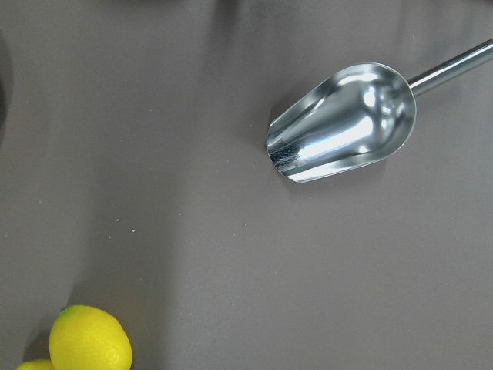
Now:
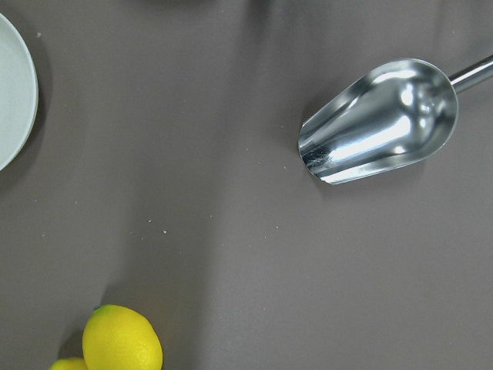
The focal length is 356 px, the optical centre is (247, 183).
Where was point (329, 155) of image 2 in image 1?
[296, 154]
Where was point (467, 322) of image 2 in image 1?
[424, 311]
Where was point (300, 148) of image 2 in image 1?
[268, 147]
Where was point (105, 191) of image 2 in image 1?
[71, 190]
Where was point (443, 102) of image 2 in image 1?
[402, 105]
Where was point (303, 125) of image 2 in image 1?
[271, 124]
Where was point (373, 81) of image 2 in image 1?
[338, 83]
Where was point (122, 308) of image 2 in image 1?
[90, 309]
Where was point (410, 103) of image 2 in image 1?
[372, 105]
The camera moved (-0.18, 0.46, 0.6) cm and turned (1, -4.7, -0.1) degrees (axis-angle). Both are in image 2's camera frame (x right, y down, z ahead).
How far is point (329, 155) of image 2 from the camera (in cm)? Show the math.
Match in image 1: (296, 154)
Lens distortion: small
Without the rotation = (296, 154) rotated by (-1, 4.7, 0.1) degrees = (326, 160)
Disparity in y = 160 − 155 = 5 px, too small to triangulate
Estimated depth ≈ 35.5 cm
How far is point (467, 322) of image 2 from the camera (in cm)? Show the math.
Match in image 1: (424, 311)
Lens distortion: small
Without the rotation = (424, 311) rotated by (-1, 4.7, 0.1) degrees = (463, 325)
Disparity in x = 463 − 467 = -4 px, too small to triangulate
Estimated depth ≈ 36.9 cm
